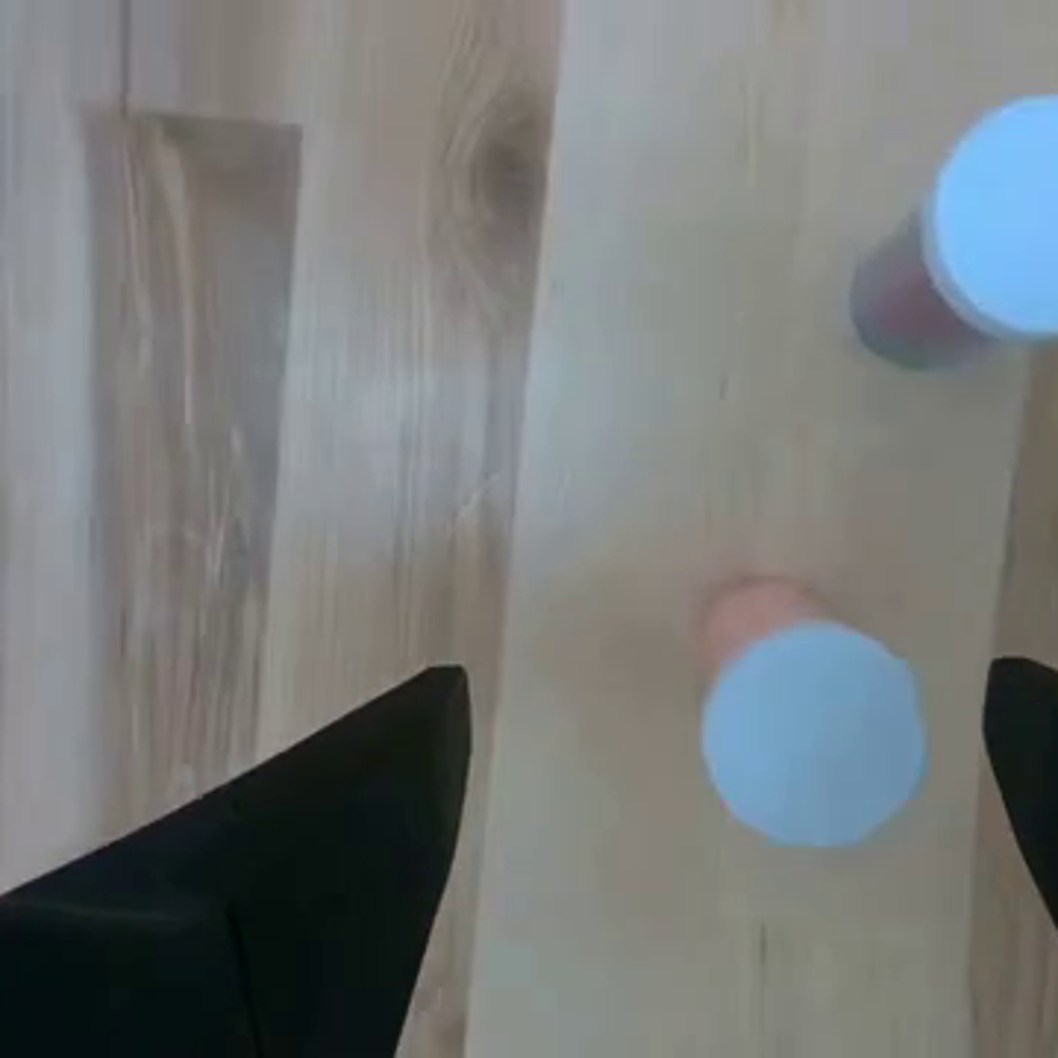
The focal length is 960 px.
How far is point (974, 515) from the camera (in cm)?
17.0
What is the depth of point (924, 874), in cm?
17.6
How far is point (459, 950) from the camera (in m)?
0.180
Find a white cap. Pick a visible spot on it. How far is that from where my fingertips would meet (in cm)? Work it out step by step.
Where the fingertips would meet: pixel (722, 706), depth: about 11.0 cm
White cap: pixel (1047, 207), depth: about 10.6 cm
Ahead = object depth - fingertip depth = 10.6 - 11.0 = -0.4 cm
Right of the fingertips: about 3.6 cm
Down from the fingertips: about -5.6 cm
Straight-line distance = sqrt(ahead^2 + right^2 + down^2) = sqrt((-0.4)^2 + 3.6^2 + (-5.6)^2) = 6.7 cm
